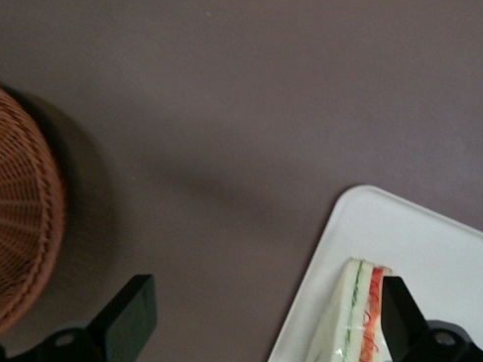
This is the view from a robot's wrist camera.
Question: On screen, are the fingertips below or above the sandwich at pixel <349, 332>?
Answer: In the image, the fingertips are above the sandwich at pixel <349, 332>.

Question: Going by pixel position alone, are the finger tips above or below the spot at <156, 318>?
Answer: In the photo, the finger tips are above the spot at <156, 318>.

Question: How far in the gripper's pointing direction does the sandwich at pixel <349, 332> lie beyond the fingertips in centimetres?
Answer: I'd say 17.7 cm.

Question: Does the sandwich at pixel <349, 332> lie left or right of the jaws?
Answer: Right!

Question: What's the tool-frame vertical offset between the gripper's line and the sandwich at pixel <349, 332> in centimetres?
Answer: Shift 14.4 cm down to line up.

